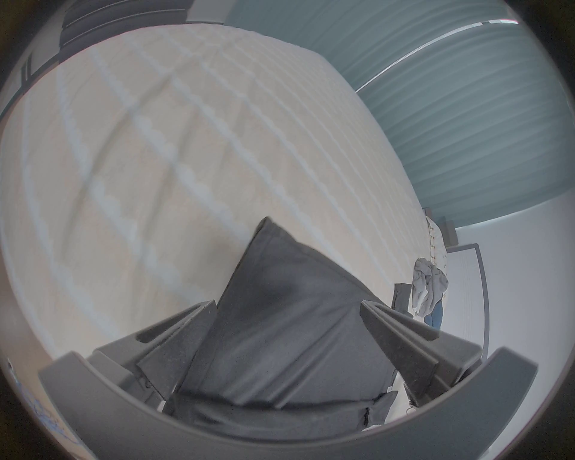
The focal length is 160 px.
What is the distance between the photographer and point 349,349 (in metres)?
0.201

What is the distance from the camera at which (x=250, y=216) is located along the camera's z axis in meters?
0.171

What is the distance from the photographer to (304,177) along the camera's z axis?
0.234 metres

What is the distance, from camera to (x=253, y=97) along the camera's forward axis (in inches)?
8.24

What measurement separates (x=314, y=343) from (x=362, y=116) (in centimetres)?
84.6

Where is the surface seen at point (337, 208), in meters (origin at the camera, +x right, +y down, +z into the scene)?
(0.092, -0.038, 0.268)

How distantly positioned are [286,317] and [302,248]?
8.3cm

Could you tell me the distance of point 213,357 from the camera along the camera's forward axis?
11.0 centimetres

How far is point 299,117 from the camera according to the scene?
267mm

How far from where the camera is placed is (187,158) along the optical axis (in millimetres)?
139

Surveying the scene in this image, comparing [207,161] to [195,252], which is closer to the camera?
[195,252]

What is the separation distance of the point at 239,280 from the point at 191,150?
0.485 ft

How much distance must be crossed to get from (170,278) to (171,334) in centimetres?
8.1

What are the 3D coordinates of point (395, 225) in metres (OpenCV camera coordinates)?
(0.363, -0.016, 0.450)

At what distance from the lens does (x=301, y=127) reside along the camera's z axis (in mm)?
262

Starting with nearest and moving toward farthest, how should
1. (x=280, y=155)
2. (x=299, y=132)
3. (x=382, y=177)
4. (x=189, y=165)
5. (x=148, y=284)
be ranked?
(x=148, y=284)
(x=189, y=165)
(x=280, y=155)
(x=299, y=132)
(x=382, y=177)

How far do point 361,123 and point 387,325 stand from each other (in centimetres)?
71.3

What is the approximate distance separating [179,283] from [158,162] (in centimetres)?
11.9

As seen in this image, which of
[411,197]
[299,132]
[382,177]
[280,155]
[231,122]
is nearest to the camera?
[231,122]

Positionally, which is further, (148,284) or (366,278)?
(366,278)

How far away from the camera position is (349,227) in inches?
10.87

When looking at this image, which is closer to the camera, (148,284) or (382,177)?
(148,284)

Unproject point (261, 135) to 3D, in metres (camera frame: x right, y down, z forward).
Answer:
(-0.036, -0.138, 0.202)
